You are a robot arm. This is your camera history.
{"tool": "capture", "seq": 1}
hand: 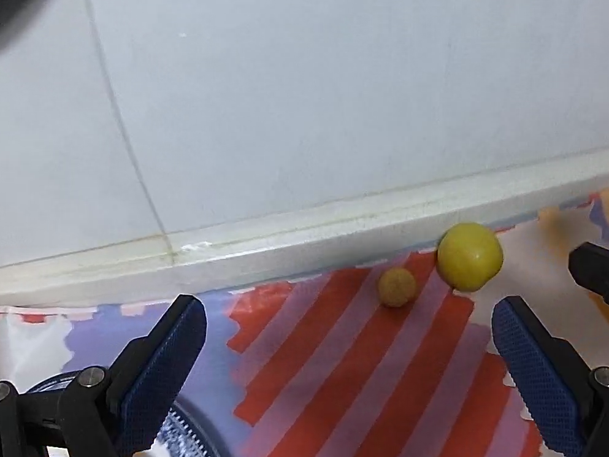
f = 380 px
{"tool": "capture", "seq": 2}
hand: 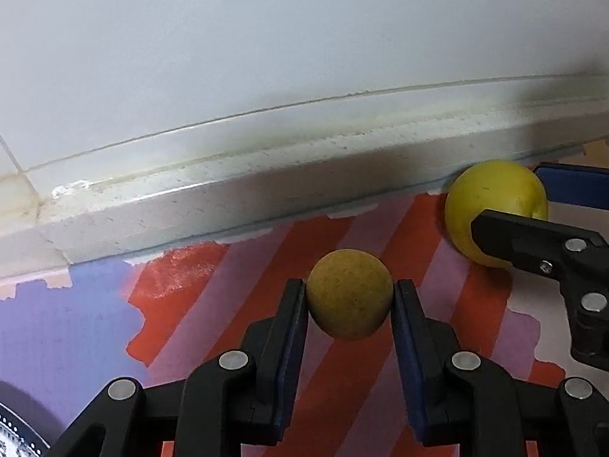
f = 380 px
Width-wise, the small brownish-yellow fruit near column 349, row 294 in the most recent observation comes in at 2.6 centimeters.
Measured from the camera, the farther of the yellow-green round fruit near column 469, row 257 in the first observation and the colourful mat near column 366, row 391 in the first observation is the yellow-green round fruit.
